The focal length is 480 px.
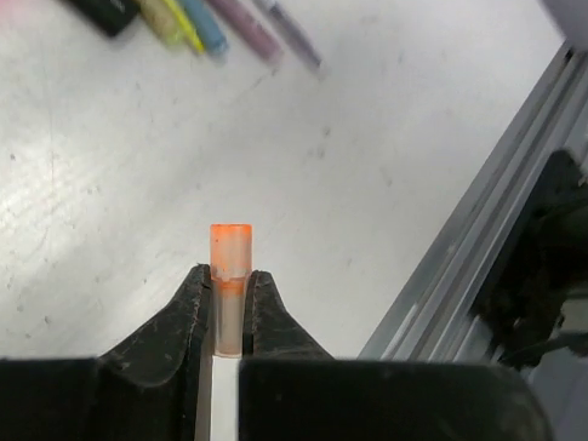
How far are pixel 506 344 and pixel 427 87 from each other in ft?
0.641

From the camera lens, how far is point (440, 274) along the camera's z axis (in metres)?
0.333

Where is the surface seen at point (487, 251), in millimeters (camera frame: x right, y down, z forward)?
(143, 23, 365)

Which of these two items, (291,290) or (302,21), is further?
(302,21)

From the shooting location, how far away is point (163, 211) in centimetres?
23.0

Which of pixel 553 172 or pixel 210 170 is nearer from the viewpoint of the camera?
pixel 210 170

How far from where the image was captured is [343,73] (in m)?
0.319

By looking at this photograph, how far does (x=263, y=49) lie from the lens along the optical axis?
0.279 metres

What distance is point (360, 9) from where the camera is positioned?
342mm

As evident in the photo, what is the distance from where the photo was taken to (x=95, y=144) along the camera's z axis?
21.8 cm

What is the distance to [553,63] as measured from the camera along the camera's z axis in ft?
1.595

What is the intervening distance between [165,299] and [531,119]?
0.372 m

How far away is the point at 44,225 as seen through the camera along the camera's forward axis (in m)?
0.198

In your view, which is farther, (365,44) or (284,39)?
(365,44)

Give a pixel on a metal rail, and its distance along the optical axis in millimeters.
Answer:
(481, 261), 359 millimeters

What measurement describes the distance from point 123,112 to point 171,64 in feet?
0.133

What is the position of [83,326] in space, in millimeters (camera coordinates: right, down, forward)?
(-92, 46, 199)

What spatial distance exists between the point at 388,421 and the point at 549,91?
1.692ft
